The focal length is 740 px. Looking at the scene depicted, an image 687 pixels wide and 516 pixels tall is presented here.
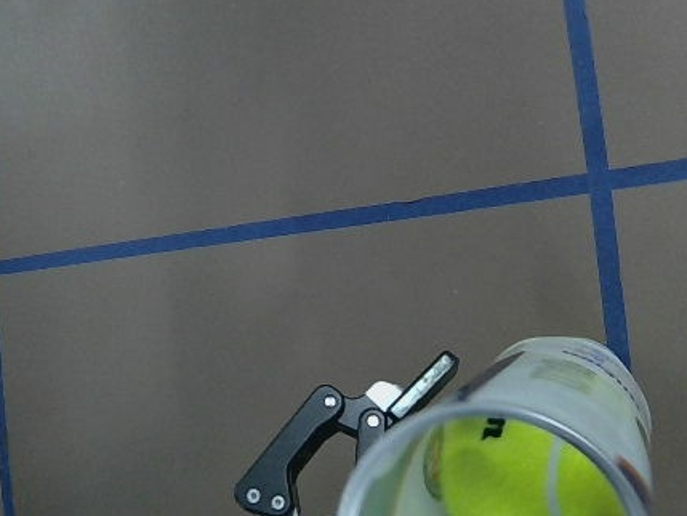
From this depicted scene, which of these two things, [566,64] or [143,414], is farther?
[143,414]

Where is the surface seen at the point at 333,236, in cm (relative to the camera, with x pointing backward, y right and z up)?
(-41.3, -0.5, 1.2)

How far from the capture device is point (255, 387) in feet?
1.405

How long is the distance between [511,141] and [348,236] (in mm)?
100

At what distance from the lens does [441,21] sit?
394mm

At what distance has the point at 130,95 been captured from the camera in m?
0.461

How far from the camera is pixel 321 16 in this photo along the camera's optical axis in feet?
1.368

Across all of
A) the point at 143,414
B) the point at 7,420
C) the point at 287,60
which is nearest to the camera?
the point at 287,60

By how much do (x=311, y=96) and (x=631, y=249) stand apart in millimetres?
188

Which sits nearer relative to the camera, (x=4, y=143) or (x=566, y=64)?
(x=566, y=64)

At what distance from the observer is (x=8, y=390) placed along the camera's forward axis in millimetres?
495

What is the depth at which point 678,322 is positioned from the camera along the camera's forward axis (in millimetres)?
352

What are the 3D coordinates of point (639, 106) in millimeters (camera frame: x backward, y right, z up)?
(-359, 141, 72)

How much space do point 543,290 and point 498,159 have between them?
0.232 ft

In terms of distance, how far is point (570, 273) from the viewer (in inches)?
14.52

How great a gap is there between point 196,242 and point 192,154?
0.053 m

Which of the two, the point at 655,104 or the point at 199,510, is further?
the point at 199,510

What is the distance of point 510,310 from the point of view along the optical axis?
379 mm

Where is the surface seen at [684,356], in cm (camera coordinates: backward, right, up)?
(-35.1, 16.0, -4.6)

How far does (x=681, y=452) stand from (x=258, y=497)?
20.7 centimetres

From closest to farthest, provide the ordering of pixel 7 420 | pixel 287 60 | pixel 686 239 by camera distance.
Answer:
pixel 686 239, pixel 287 60, pixel 7 420

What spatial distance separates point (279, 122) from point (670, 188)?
0.208 m

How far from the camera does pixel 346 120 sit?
0.411 metres
